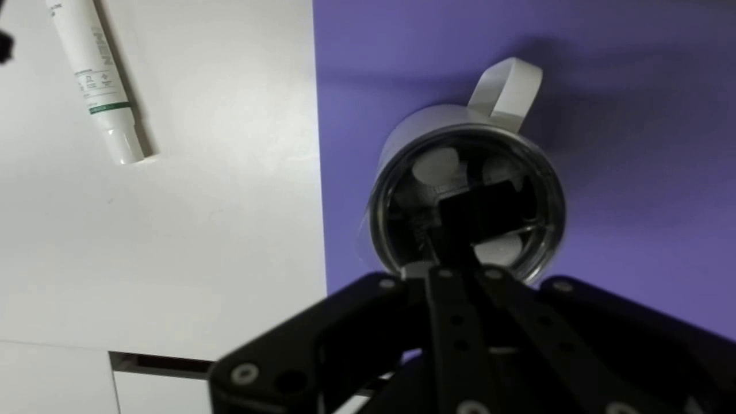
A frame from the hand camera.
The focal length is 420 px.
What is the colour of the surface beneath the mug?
The surface beneath the mug is purple.

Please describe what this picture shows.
The picture shows a black gripper over a light-coloured mug with a handle on a purple surface, with a white tube lying on a white surface to the left.

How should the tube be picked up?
Grip it gently around its middle.

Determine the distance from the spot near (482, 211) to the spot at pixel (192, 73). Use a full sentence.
A string stretched from the spot near (482, 211) to the spot at pixel (192, 73) would measure 0.203 metres.

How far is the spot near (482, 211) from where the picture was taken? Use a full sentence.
The spot near (482, 211) appears at a camera distance of 0.188 metres.

